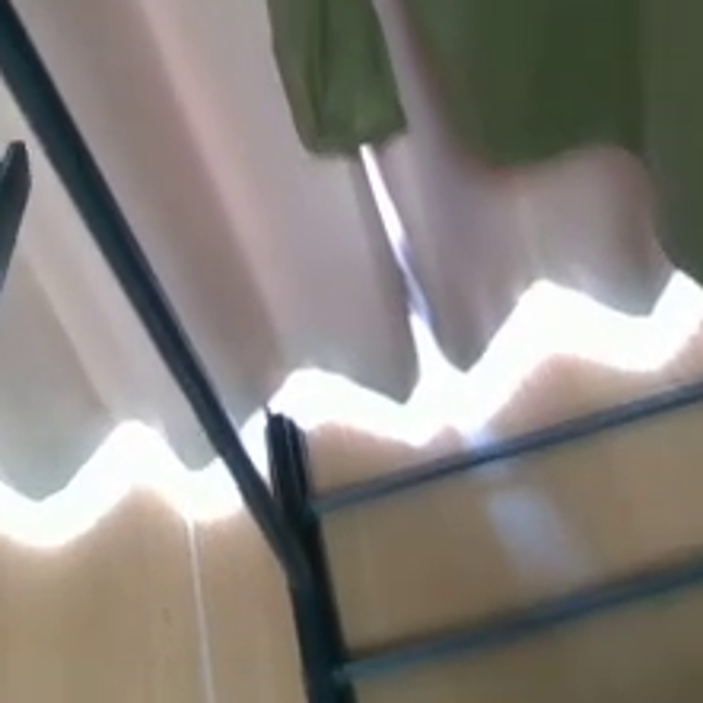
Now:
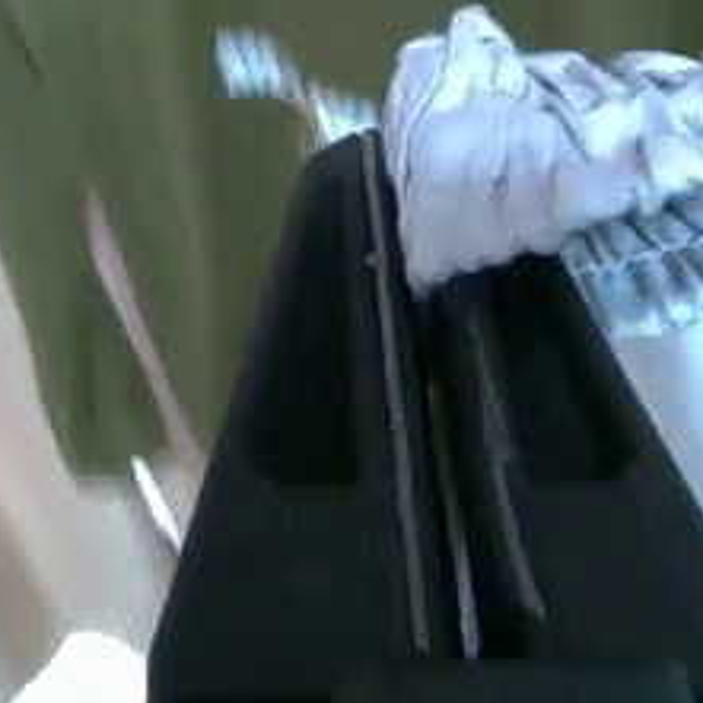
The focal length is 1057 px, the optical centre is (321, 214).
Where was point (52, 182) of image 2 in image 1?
out of view
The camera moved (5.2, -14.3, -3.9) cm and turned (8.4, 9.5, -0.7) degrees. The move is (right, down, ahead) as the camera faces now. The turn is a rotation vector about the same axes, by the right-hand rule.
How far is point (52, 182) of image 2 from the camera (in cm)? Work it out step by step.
Match in image 1: out of view, so can't triangulate
Depth ≈ 61.4 cm
